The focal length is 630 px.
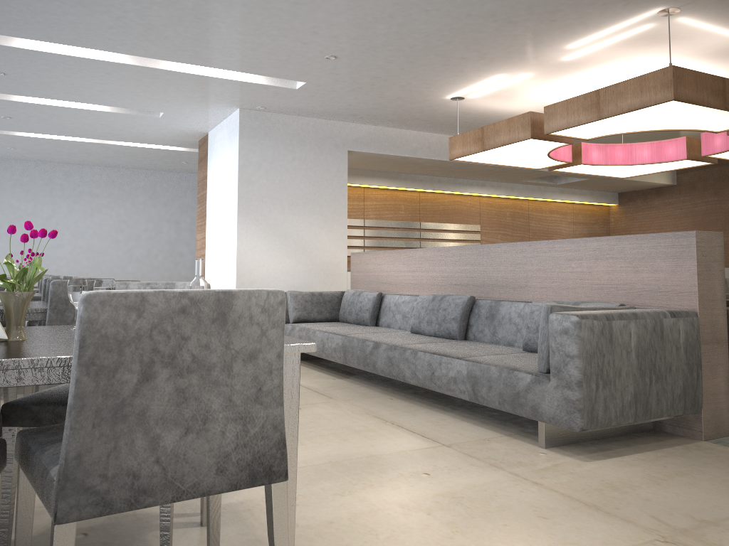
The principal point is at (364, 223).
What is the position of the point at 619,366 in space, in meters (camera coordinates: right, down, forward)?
(1.11, 0.62, 2.74)

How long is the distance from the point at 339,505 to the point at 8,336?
1242 millimetres

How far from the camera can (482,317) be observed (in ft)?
13.8

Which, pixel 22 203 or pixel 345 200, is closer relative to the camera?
pixel 345 200

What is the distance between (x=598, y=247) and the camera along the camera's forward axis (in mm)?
3603

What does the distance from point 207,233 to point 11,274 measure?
6.10 meters

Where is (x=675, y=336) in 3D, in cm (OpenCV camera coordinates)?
(145, 53, 293)

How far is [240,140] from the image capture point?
21.3ft

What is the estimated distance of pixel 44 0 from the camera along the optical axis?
13.0 ft

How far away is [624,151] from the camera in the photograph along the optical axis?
20.9 ft

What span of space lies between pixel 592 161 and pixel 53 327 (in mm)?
5642

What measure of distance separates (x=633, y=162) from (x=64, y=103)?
583 cm

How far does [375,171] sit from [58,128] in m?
3.94

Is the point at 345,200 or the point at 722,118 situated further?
the point at 345,200

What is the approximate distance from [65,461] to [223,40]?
158 inches

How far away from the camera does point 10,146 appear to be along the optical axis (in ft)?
27.8

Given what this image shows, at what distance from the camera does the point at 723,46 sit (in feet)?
15.5

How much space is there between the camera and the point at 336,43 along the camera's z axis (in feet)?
15.4

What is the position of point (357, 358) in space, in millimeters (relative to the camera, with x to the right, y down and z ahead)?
(-47, 944, 4391)

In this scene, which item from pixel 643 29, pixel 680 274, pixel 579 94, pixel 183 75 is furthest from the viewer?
pixel 579 94

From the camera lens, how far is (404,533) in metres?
1.92

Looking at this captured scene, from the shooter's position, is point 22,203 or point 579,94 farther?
point 22,203

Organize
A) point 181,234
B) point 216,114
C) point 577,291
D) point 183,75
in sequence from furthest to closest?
point 181,234
point 216,114
point 183,75
point 577,291
